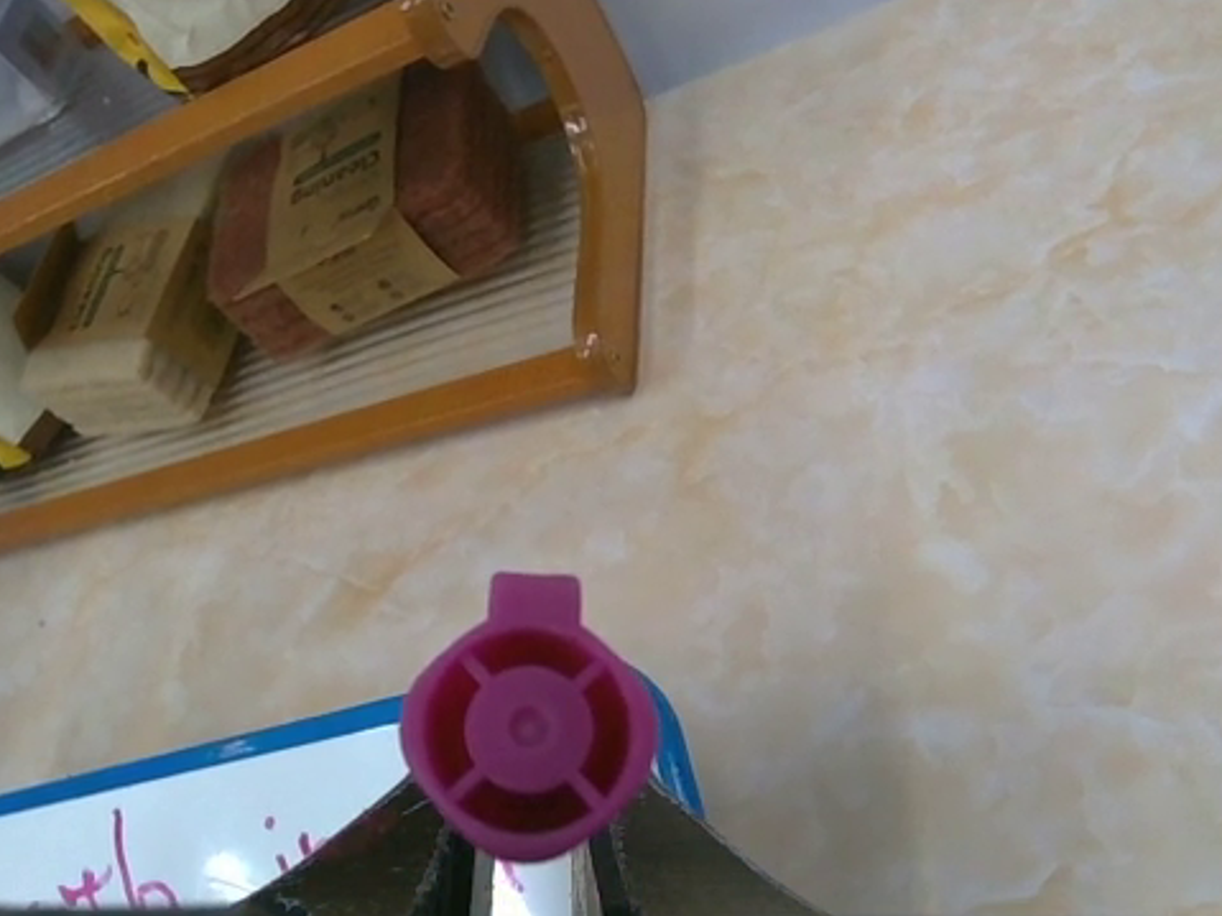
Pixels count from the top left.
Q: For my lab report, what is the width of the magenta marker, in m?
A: 0.017 m
